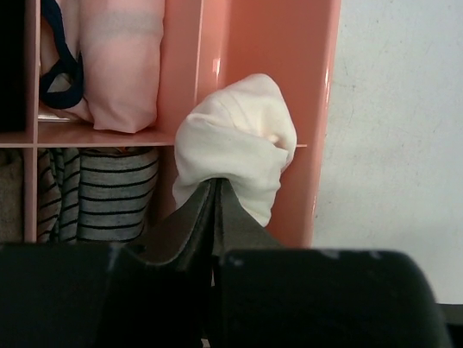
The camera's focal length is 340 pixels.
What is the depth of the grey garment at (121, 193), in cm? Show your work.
True span ≈ 3.0 cm
Opposite edges: (79, 192), (151, 195)
Span in pixels = √((151 − 79)² + (195 − 192)²) = 72 px
Distance = focal length × true span ÷ span in pixels = 340 × 3.0 ÷ 72 = 14.2 cm
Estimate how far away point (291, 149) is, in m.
0.151
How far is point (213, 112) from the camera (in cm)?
13.2
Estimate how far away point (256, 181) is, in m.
0.142
